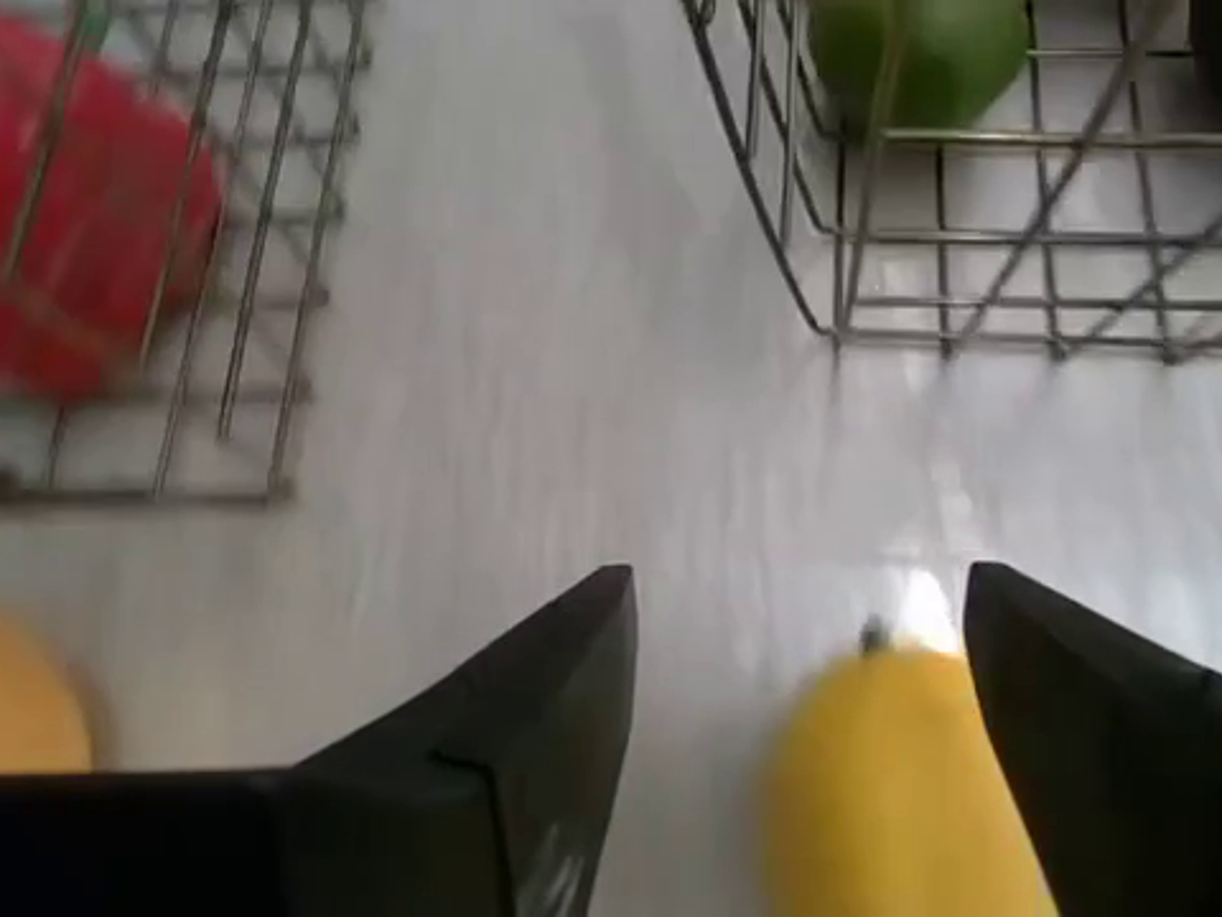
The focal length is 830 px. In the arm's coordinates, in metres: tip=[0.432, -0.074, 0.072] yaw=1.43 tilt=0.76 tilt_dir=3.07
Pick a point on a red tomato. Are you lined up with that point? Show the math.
Red tomato: pixel (39, 332)
Spot straight below the gripper: (785, 680)
Error right in the image ≈ -0.160 m
Error up in the image ≈ 0.067 m
Image right, in the arm's axes = (cos(yaw), sin(yaw)) = (cos(1.43), sin(1.43)) = (0.140, 0.990)
Image up, in the arm's axes = (-sin(yaw), cos(yaw)) = (-0.990, 0.140)
Move = error right · image right + error up · image up = -0.160 · (0.140, 0.990) + 0.067 · (-0.990, 0.140) = (-0.089, -0.149) m
Goal = tip + move = (0.432, -0.074) + (-0.089, -0.149) = (0.343, -0.223) m
Distance to move = √((-0.089)² + (-0.149)²) = 0.174 m
Lined up (within 0.02 m)? 0.174 ≥ 0.02, so no
